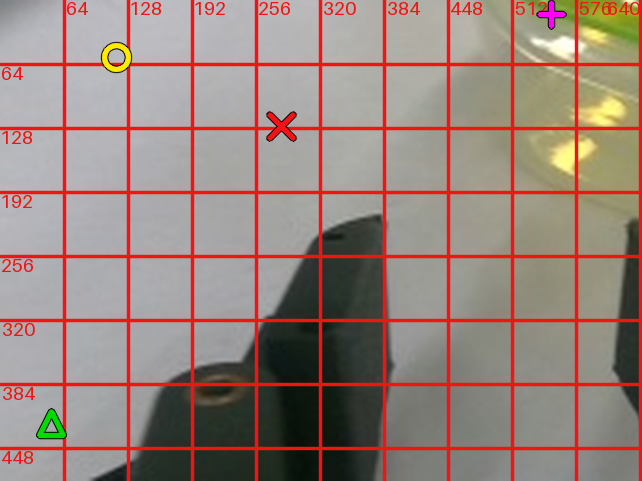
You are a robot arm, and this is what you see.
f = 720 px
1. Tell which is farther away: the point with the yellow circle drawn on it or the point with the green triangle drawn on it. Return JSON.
{"estimate": "point with the yellow circle drawn on it"}
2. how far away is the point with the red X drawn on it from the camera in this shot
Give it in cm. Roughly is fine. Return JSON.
{"estimate_cm": 16}
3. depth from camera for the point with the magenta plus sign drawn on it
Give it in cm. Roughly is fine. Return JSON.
{"estimate_cm": 9}
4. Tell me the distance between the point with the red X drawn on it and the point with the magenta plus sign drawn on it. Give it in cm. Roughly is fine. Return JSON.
{"estimate_cm": 8}
